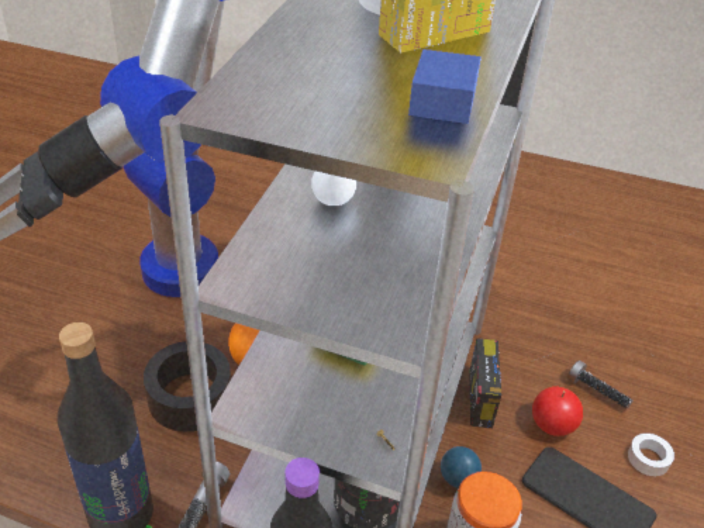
range to point x=492, y=489 - 0.877 meters
distance camera to the block near x=444, y=86 - 0.559 meters
measured distance the block near x=444, y=86 to point x=492, y=489 - 0.487 meters
closest to lens, point x=542, y=432 or point x=127, y=149 - Point x=127, y=149
how much farther point x=566, y=204 is than point x=287, y=57 - 0.768 meters
point x=535, y=262 depth (from camera) - 1.292 meters
depth of point x=264, y=145 - 0.549 meters
